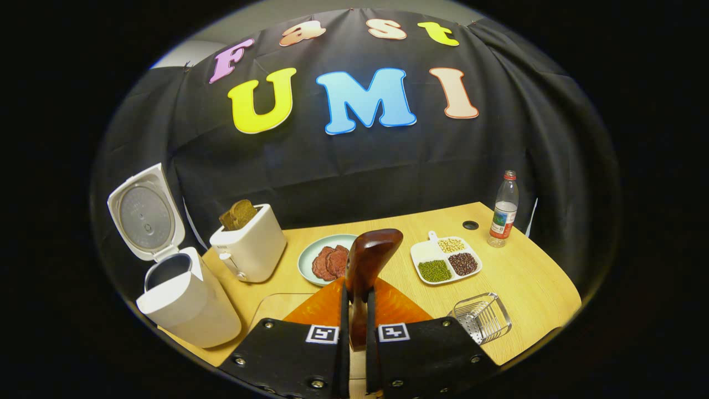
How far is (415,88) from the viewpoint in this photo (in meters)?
0.546

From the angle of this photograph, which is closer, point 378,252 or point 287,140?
point 378,252

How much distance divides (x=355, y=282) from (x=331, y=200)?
64.6 centimetres

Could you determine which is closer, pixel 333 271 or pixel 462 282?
pixel 462 282

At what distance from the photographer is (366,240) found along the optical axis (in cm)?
9.2

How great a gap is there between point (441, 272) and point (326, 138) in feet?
2.041

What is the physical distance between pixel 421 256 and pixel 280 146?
2.186 ft

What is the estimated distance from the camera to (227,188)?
0.696 meters

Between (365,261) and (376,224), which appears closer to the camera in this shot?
(365,261)

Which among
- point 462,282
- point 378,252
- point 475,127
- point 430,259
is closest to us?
point 378,252

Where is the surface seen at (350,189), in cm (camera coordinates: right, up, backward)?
(-2.1, 5.7, -71.7)

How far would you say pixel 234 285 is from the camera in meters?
0.375

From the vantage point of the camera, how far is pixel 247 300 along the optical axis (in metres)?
0.322

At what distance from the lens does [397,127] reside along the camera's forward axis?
2.024 feet

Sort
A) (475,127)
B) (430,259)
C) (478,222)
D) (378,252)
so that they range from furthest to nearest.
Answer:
(475,127)
(478,222)
(430,259)
(378,252)

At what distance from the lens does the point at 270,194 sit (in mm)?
726

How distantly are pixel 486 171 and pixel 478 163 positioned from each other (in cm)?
6.5

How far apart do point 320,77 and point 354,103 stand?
0.196m

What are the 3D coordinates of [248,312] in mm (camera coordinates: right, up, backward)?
(-252, -296, -282)

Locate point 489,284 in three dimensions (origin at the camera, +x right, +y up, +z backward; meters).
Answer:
(0.288, -0.201, -0.263)

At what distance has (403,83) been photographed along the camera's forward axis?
541 millimetres

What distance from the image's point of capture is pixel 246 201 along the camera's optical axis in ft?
1.428

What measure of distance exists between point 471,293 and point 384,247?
33.4 centimetres
